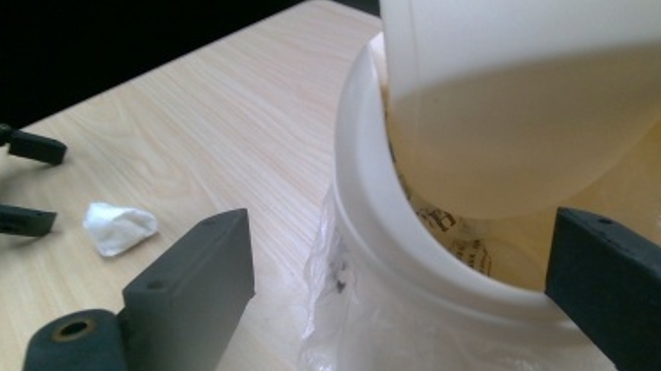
Would you mind estimating how wide the small white paper wad is?

3.8 centimetres

How far into the scene is the cream lid, counting from the camera?

10.4 centimetres

Can you tell how far the wooden table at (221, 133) is from the camera?

38.6 centimetres

